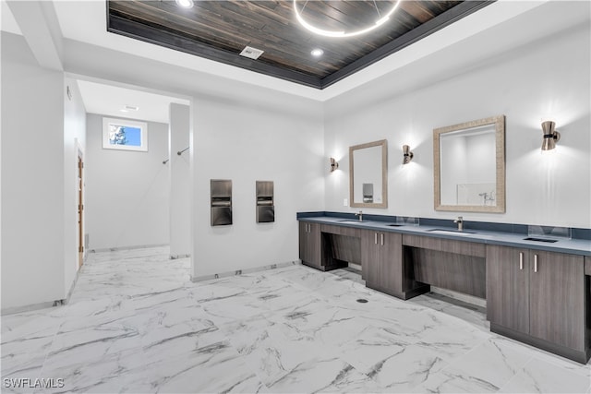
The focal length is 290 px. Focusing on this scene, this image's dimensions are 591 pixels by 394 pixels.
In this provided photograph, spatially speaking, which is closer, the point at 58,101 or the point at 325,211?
the point at 58,101

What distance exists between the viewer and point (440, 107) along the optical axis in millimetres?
3742

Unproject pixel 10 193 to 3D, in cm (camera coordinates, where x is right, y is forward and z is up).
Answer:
(-315, 318, 4)

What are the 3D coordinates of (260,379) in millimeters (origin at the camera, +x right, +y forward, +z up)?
(-243, 2021, -1284)

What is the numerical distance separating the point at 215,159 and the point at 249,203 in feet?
3.01

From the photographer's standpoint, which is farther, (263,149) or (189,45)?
(263,149)

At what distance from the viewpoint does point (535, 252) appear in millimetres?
2404

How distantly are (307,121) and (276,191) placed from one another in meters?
1.54

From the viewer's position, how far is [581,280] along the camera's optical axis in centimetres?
216

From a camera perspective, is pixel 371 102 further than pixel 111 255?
No

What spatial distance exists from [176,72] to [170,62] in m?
0.15

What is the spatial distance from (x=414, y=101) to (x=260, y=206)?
2.86 m

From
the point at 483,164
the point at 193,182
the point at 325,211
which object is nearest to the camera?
the point at 483,164

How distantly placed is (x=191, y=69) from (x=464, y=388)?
15.4ft

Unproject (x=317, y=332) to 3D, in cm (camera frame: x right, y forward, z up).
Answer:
(21, 272, -128)

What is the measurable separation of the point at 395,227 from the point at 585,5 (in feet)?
8.82

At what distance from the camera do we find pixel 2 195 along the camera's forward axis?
10.3 feet

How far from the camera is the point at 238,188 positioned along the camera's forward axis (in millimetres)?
4723

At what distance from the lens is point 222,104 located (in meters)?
4.57

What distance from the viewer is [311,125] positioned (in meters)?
5.60

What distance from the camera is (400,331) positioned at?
8.93 feet

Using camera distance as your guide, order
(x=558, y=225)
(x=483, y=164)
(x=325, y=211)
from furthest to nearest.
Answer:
(x=325, y=211) > (x=483, y=164) > (x=558, y=225)

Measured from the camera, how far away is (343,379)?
6.62 ft
